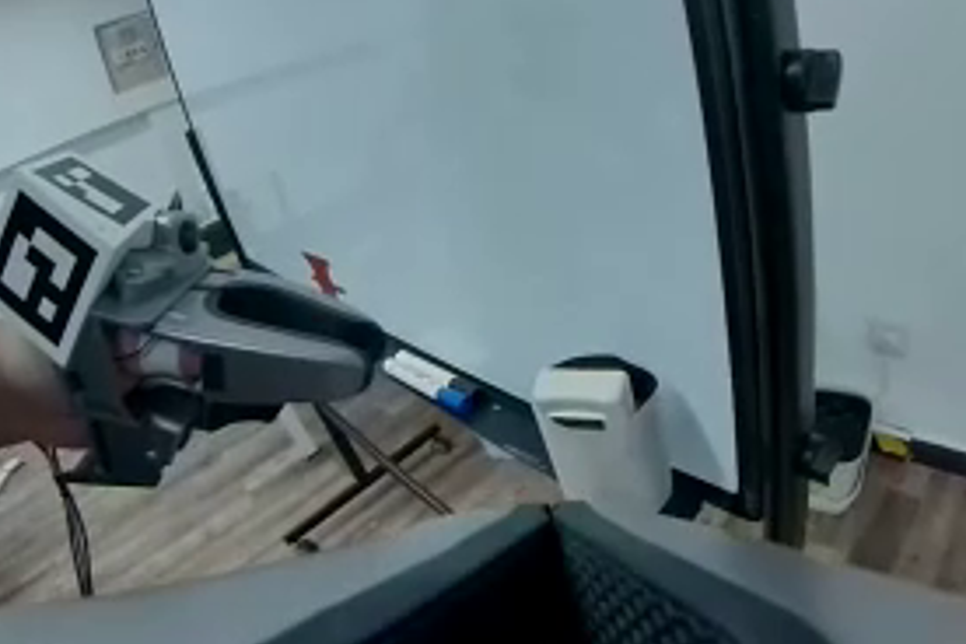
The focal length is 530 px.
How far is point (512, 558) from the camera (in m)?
0.09
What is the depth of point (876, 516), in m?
1.04
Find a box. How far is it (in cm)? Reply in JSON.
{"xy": [603, 425], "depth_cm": 28.6}
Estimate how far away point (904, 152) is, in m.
0.88
